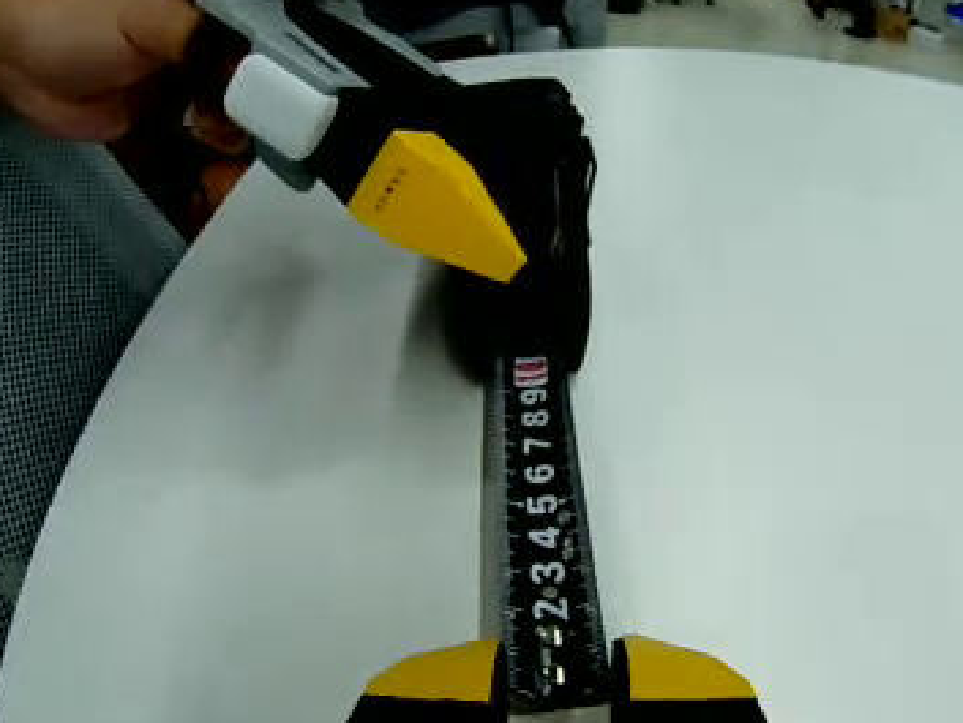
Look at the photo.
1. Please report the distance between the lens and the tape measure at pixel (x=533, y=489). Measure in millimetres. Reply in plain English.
Seen from the camera, the tape measure at pixel (x=533, y=489) lies at a depth of 139mm.
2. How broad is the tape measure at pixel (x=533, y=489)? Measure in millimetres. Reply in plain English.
The tape measure at pixel (x=533, y=489) is roughly 24mm across.
